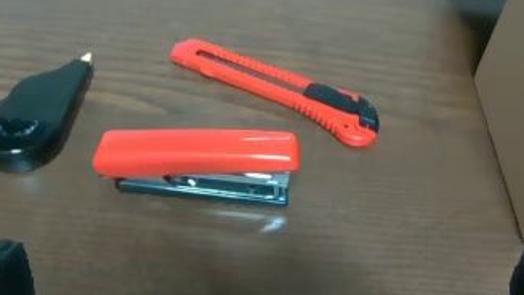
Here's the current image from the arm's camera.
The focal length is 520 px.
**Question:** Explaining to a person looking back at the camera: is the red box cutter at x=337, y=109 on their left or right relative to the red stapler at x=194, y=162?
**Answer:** Left

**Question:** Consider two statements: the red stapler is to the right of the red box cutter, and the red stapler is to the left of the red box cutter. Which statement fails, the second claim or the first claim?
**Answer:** The first claim

